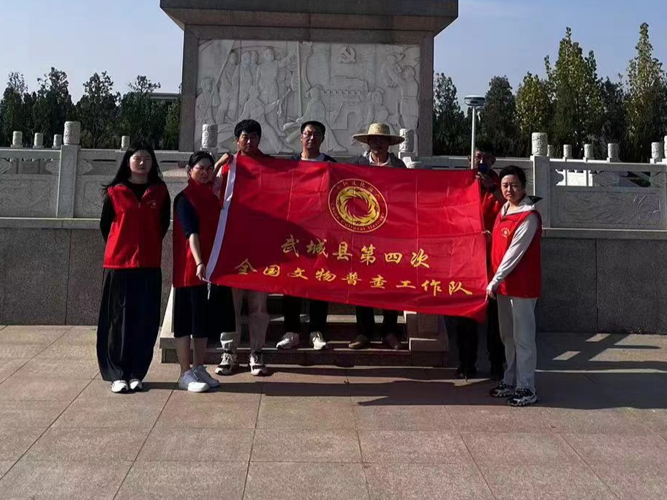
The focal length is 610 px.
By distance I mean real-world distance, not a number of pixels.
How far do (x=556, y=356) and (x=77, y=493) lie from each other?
444 cm

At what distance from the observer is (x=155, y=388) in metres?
4.42

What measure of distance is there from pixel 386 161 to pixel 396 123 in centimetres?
363

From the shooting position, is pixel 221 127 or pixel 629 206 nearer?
pixel 629 206

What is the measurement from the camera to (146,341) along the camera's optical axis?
14.5 feet

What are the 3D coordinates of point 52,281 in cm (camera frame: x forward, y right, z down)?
(682, -309, 34)

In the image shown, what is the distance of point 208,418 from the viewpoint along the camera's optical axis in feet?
12.4

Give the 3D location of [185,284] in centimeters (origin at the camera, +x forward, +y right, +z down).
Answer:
(435, -104, 25)

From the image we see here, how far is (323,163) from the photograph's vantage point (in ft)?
15.5

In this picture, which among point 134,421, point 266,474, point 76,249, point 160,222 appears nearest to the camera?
point 266,474

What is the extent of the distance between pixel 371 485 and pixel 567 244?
190 inches

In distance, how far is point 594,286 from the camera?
269 inches

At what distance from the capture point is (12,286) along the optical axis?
22.3ft

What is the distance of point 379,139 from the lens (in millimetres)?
5138

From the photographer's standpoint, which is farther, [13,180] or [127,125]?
[127,125]

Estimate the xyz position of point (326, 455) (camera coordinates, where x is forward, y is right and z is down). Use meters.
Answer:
(3.21, -0.04, 1.08)

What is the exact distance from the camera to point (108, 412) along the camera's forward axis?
3883 millimetres

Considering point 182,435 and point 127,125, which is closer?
point 182,435

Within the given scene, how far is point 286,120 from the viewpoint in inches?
345

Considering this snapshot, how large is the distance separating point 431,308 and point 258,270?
1.26m

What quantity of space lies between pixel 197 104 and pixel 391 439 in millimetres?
6494

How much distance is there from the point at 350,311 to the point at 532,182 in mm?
2595

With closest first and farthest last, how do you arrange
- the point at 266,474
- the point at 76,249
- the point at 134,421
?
the point at 266,474, the point at 134,421, the point at 76,249
